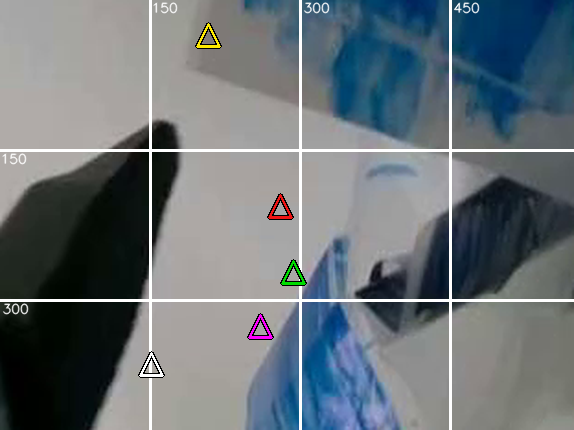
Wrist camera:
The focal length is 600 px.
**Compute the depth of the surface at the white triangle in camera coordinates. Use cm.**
42.2 centimetres

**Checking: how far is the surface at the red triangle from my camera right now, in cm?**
29.7 centimetres

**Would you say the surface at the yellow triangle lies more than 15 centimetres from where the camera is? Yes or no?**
yes

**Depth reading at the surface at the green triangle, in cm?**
31.3 centimetres

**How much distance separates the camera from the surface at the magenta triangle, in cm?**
34.6 centimetres

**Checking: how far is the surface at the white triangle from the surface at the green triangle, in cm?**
15.3 centimetres

